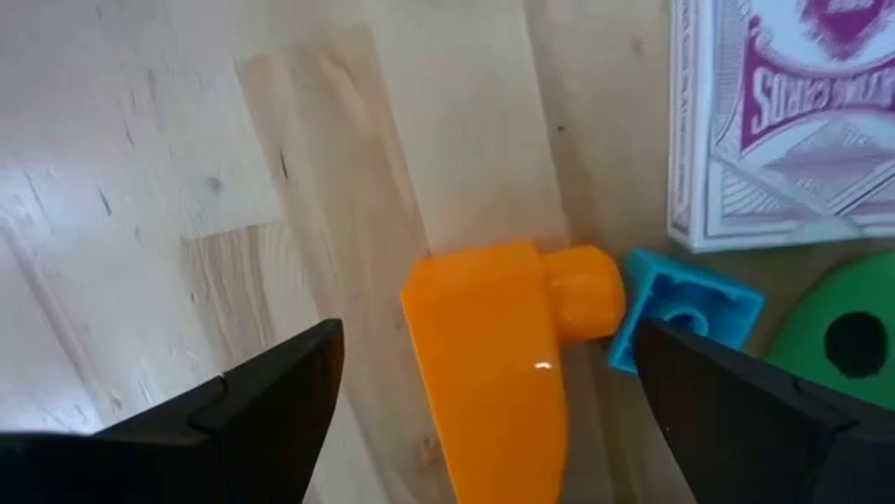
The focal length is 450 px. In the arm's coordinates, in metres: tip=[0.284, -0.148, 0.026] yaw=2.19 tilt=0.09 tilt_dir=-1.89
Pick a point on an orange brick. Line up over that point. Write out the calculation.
Orange brick: pixel (490, 364)
Where the gripper would land: (492, 322)
Offset right in the image ≈ 0.000 m
Offset up in the image ≈ -0.012 m
Image right, in the arm's axes = (cos(yaw), sin(yaw)) = (cos(2.19), sin(2.19)) = (-0.580, 0.814)
Image up, in the arm's axes = (-sin(yaw), cos(yaw)) = (-0.814, -0.580)
Move = offset right × image right + offset up × image up = 0.000 × (-0.580, 0.814) + (-0.012) × (-0.814, -0.580) = (0.010, 0.007) m
Goal = tip + move = (0.284, -0.148) + (0.010, 0.007) = (0.294, -0.141) m
Distance to move = √(0.010² + 0.007²) = 0.012 m
Lined up before moving (within 0.02 m)? 0.012 < 0.02, so yes
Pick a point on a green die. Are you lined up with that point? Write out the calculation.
Green die: pixel (846, 336)
Where the gripper would land: (492, 322)
Offset right in the image ≈ 0.093 m
Offset up in the image ≈ -0.005 m
Image right, in the arm's axes = (cos(yaw), sin(yaw)) = (cos(2.19), sin(2.19)) = (-0.580, 0.814)
Image up, in the arm's axes = (-sin(yaw), cos(yaw)) = (-0.814, -0.580)
Move = offset right × image right + offset up × image up = 0.093 × (-0.580, 0.814) + (-0.005) × (-0.814, -0.580) = (-0.050, 0.079) m
Goal = tip + move = (0.284, -0.148) + (-0.050, 0.079) = (0.234, -0.069) m
Distance to move = √((-0.050)² + 0.079²) = 0.093 m
Lined up (within 0.02 m)? 0.093 ≥ 0.02, so no
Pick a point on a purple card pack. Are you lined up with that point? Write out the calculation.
Purple card pack: pixel (783, 126)
Where the gripper would land: (492, 322)
Offset right in the image ≈ 0.071 m
Offset up in the image ≈ 0.049 m
Image right, in the arm's axes = (cos(yaw), sin(yaw)) = (cos(2.19), sin(2.19)) = (-0.580, 0.814)
Image up, in the arm's axes = (-sin(yaw), cos(yaw)) = (-0.814, -0.580)
Move = offset right × image right + offset up × image up = 0.071 × (-0.580, 0.814) + 0.049 × (-0.814, -0.580) = (-0.081, 0.029) m
Goal = tip + move = (0.284, -0.148) + (-0.081, 0.029) = (0.203, -0.119) m
Distance to move = √((-0.081)² + 0.029²) = 0.086 m
Lined up (within 0.02 m)? 0.086 ≥ 0.02, so no
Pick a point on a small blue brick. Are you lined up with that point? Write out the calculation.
Small blue brick: pixel (685, 315)
Where the gripper would land: (492, 322)
Offset right in the image ≈ 0.054 m
Offset up in the image ≈ -0.002 m
Image right, in the arm's axes = (cos(yaw), sin(yaw)) = (cos(2.19), sin(2.19)) = (-0.580, 0.814)
Image up, in the arm's axes = (-sin(yaw), cos(yaw)) = (-0.814, -0.580)
Move = offset right × image right + offset up × image up = 0.054 × (-0.580, 0.814) + (-0.002) × (-0.814, -0.580) = (-0.030, 0.045) m
Goal = tip + move = (0.284, -0.148) + (-0.030, 0.045) = (0.254, -0.103) m
Distance to move = √((-0.030)² + 0.045²) = 0.054 m
Lined up (within 0.02 m)? 0.054 ≥ 0.02, so no
